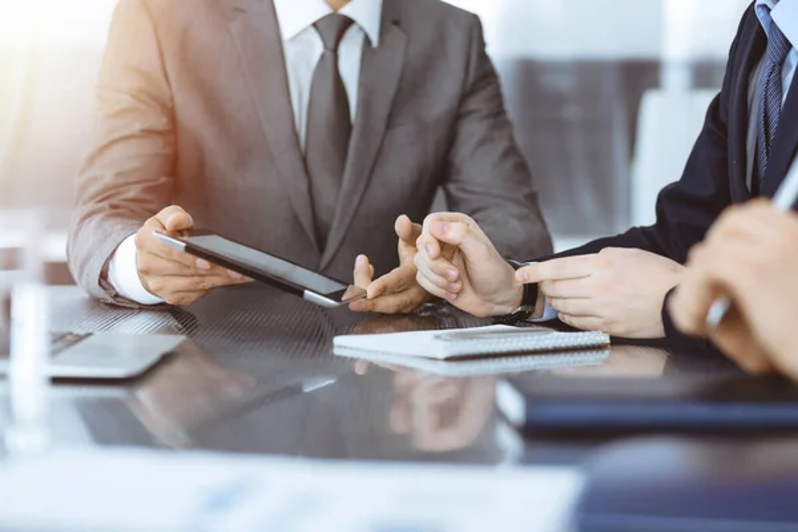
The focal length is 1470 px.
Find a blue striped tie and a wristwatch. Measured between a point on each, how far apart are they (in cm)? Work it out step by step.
Blue striped tie: pixel (770, 96), depth ≈ 151.7 cm
Wristwatch: pixel (527, 302), depth ≈ 149.4 cm
Difference across the image ≈ 33.0 cm
Depth difference = 151.7 - 149.4 = 2.3 cm
Distance = √(difference across the image² + depth difference²) = √(33.0² + 2.3²) = 33.1 cm
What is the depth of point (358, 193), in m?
1.98
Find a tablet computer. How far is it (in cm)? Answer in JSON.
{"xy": [265, 269], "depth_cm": 136.4}
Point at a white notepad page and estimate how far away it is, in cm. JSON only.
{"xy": [470, 343], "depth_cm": 121.6}
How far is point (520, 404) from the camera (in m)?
1.00
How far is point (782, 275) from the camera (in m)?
0.97
